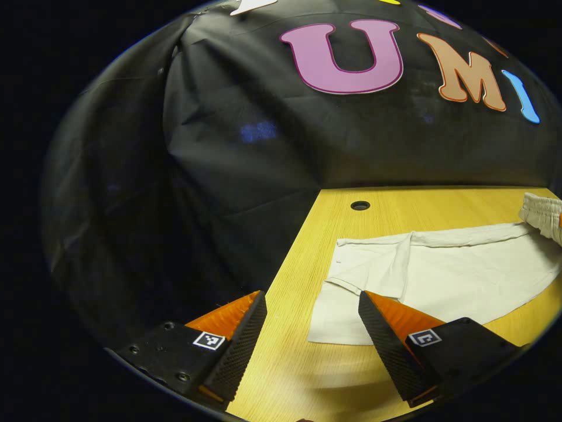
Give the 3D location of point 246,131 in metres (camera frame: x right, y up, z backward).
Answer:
(-0.108, 0.260, -0.497)

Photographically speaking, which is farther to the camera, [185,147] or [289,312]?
[185,147]

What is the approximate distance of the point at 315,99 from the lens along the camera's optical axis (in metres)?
0.413

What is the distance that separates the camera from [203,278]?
62.3cm

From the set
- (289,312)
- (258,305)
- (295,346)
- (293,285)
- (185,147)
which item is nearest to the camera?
(258,305)

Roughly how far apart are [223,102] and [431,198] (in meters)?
0.668

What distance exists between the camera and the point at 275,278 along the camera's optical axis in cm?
30.3

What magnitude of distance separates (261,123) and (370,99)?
30.7cm

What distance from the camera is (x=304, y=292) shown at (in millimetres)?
261

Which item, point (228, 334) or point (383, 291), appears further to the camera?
point (383, 291)

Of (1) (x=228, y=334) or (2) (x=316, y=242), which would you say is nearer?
(1) (x=228, y=334)

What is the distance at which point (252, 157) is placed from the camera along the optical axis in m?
0.546

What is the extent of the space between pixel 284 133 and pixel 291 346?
1.801 ft

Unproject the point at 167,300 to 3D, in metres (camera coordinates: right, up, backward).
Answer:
(-0.400, -0.329, -0.476)

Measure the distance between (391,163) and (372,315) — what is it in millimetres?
513

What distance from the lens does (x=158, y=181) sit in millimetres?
480

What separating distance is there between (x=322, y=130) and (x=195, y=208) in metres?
0.495

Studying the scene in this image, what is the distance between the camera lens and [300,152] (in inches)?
21.07

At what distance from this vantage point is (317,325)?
19.4 centimetres

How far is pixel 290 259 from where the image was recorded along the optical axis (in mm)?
340

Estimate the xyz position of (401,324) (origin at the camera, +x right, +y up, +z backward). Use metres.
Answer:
(0.064, -0.073, -0.070)

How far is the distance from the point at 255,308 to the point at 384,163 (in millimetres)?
538

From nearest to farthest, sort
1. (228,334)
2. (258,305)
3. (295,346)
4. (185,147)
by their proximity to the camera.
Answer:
(228,334), (258,305), (295,346), (185,147)
